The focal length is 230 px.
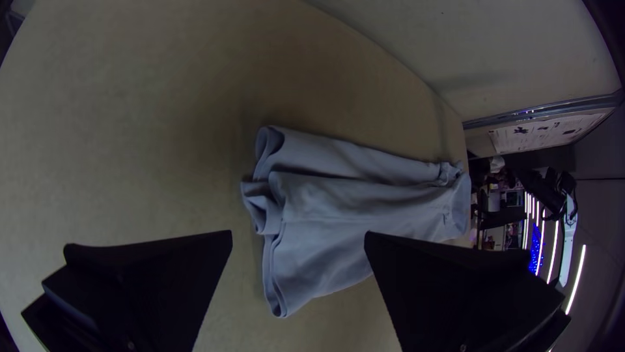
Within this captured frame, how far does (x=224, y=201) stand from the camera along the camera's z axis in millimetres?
181

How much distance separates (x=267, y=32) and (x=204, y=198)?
0.20m

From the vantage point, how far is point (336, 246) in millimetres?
240

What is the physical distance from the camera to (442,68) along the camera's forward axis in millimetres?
434

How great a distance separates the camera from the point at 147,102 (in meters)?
0.14

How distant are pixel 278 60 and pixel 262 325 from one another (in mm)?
279

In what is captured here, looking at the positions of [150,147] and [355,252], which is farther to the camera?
[355,252]

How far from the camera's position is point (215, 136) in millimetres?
180

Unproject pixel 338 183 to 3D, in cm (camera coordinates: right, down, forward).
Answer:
(4.3, 0.5, 24.3)

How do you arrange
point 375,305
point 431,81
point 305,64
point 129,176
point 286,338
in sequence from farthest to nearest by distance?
1. point 431,81
2. point 375,305
3. point 305,64
4. point 286,338
5. point 129,176

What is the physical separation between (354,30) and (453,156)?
503 mm

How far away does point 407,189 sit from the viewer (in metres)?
0.33

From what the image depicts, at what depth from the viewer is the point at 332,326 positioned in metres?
0.24

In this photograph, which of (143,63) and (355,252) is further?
(355,252)

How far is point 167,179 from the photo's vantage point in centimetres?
15.4

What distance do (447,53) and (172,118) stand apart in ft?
1.80

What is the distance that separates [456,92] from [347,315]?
2.274 feet

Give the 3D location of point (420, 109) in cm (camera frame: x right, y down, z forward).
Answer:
(28.4, -16.1, 45.4)

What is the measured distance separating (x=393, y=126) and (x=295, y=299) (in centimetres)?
31.0

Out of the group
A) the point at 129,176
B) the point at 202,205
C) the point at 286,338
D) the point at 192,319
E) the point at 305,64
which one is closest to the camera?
the point at 192,319

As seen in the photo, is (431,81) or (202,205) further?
(431,81)

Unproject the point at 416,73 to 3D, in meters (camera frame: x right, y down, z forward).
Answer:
(0.304, -0.269, 0.475)

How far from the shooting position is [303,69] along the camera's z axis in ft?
0.80
